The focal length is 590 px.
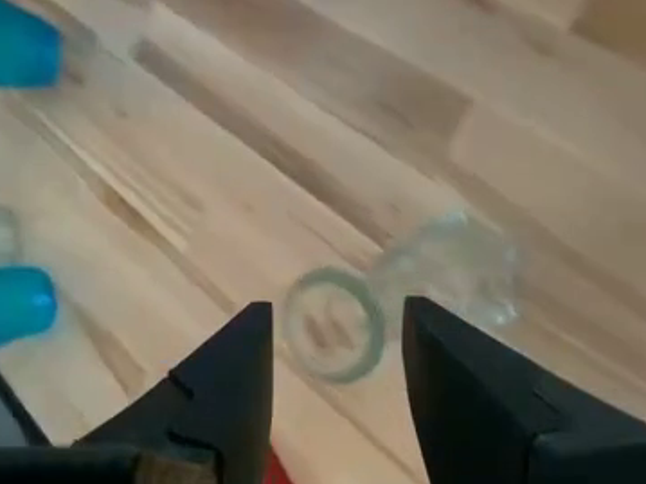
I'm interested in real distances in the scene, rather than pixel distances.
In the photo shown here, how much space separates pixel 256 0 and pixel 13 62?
197 mm

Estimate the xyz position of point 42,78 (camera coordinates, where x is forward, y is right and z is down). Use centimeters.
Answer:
(43.4, -21.8, -12.7)

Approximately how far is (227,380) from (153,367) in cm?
36.4

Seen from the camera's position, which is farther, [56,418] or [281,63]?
[56,418]

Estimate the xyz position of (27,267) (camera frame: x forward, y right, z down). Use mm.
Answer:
(466, -244, 21)

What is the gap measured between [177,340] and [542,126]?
0.266m

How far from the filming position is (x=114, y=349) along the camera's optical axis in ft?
1.416

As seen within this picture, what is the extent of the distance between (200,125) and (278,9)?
0.288 feet

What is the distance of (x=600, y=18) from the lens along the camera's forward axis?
25.4 cm

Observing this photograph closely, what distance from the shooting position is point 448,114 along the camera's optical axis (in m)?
0.291

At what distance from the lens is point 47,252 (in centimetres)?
46.6

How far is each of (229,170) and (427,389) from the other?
28.9 centimetres

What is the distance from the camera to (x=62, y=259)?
0.457 m

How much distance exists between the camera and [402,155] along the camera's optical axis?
30.4cm

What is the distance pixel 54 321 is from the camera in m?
0.467

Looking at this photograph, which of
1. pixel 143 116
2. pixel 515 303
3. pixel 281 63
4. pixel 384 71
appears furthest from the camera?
pixel 143 116

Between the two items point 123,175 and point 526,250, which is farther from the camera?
point 123,175

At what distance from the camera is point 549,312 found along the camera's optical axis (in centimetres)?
27.5

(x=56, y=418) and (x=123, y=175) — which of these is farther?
(x=56, y=418)

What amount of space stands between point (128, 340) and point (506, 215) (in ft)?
0.928

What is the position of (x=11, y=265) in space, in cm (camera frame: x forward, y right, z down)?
(48.7, -27.0, 2.0)

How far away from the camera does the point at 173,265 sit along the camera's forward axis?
0.393 m

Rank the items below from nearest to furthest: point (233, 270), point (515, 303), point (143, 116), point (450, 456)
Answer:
1. point (450, 456)
2. point (515, 303)
3. point (233, 270)
4. point (143, 116)
